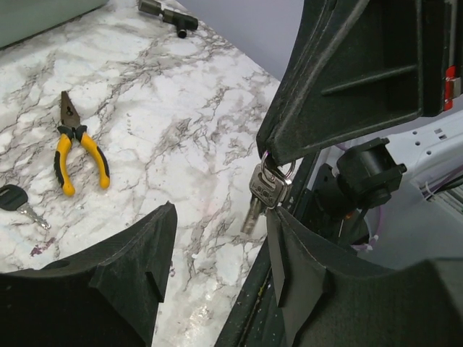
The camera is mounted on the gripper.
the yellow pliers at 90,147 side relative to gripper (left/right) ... left
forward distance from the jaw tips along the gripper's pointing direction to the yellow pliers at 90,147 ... 17.5 cm
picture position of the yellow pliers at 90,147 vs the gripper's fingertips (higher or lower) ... higher
